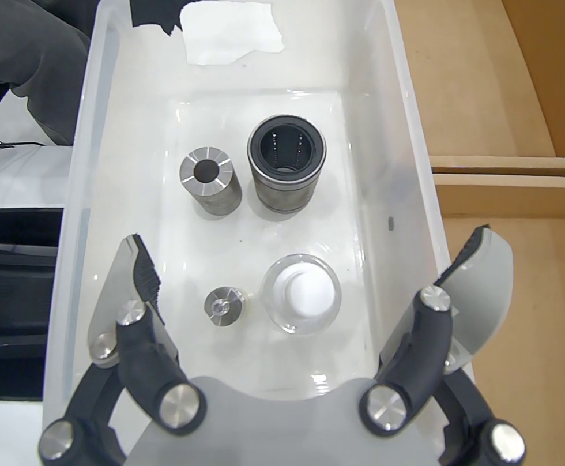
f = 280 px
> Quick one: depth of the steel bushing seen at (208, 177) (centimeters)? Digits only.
20.3
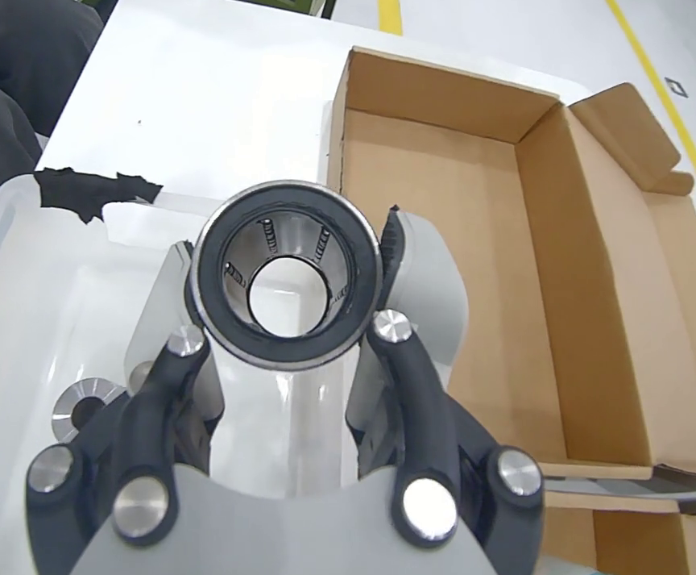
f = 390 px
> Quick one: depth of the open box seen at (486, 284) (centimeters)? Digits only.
35.2
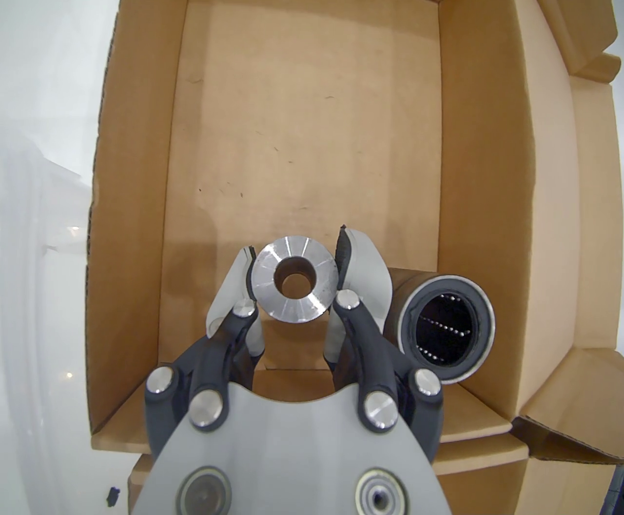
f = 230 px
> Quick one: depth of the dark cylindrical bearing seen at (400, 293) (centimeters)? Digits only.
11.1
